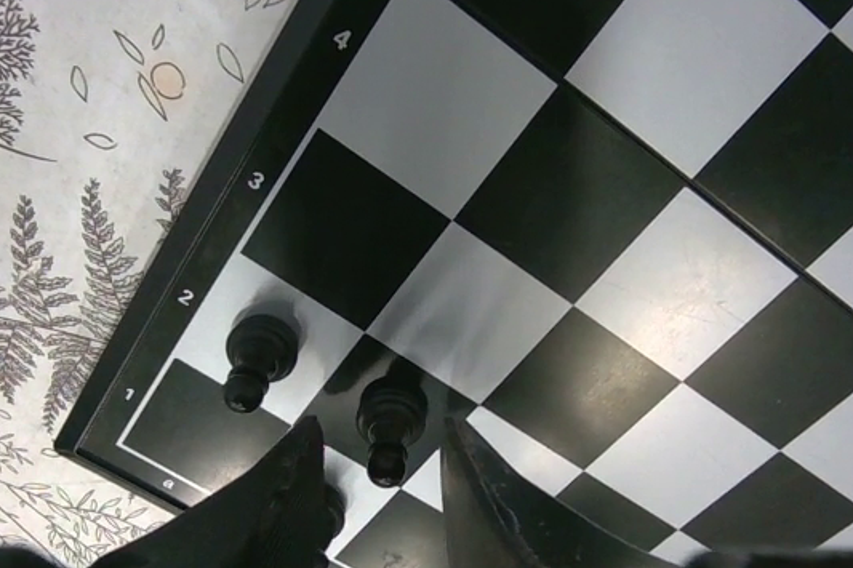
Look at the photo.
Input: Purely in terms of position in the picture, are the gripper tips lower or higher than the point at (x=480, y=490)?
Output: higher
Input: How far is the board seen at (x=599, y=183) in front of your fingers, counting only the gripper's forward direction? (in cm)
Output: 2.6
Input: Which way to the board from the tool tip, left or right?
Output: right
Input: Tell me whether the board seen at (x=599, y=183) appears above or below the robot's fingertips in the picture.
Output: above
